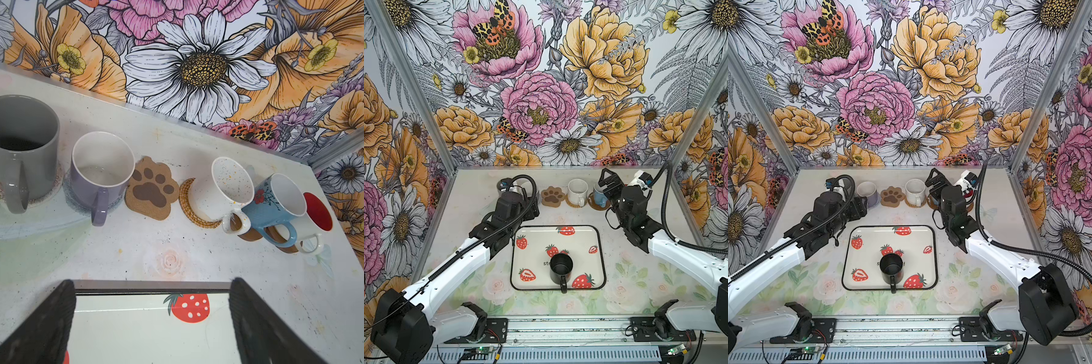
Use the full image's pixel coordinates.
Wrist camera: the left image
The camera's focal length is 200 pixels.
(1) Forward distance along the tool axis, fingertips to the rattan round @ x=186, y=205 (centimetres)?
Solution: 28.0 centimetres ahead.
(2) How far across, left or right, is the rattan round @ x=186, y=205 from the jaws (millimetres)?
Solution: It's 70 millimetres right.
